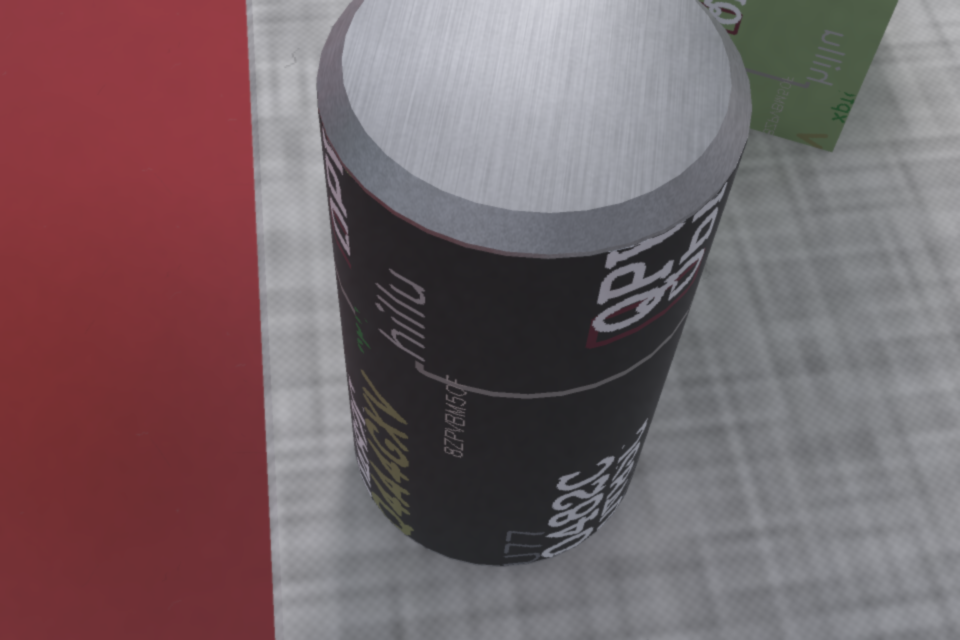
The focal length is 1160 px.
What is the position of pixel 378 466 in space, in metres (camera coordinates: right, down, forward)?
(-0.021, 0.030, 0.240)

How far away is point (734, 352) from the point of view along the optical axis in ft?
0.956

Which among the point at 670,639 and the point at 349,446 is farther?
the point at 349,446

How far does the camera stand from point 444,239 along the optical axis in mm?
160

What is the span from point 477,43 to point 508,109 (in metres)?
0.014

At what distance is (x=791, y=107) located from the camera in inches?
12.65

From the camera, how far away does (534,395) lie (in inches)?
7.51

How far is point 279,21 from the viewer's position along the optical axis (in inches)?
13.79

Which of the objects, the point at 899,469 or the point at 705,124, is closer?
the point at 705,124

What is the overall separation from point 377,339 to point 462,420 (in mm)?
21

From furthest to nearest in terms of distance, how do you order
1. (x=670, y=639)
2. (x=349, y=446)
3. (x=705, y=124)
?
(x=349, y=446) → (x=670, y=639) → (x=705, y=124)

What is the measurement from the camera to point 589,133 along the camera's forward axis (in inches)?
6.52

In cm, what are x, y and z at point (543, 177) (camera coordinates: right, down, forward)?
(0.9, -2.0, 16.1)

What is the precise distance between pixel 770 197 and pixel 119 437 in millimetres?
857

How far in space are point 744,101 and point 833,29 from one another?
0.139 metres

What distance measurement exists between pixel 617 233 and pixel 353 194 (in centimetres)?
3.9

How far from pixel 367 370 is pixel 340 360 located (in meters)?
0.077

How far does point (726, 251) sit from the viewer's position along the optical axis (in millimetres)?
309

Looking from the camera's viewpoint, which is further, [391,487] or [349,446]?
[349,446]

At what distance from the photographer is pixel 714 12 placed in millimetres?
305

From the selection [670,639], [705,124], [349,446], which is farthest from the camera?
[349,446]

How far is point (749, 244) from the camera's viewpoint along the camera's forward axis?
0.311 m

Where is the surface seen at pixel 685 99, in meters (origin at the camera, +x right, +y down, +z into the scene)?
(0.030, -0.032, 0.170)
